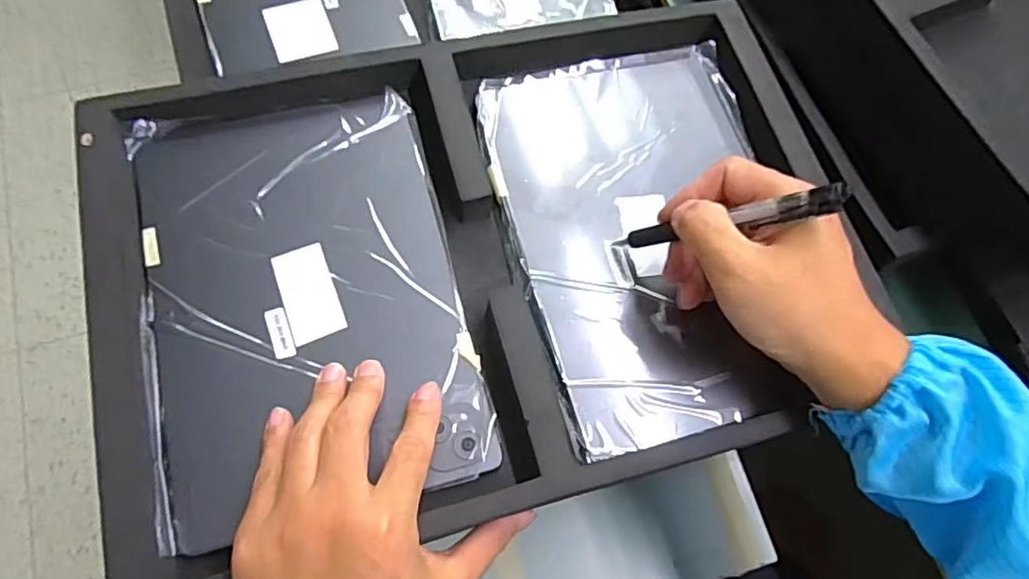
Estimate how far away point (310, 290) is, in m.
0.34
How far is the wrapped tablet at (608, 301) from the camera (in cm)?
38.1
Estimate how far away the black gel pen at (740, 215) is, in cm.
31.8
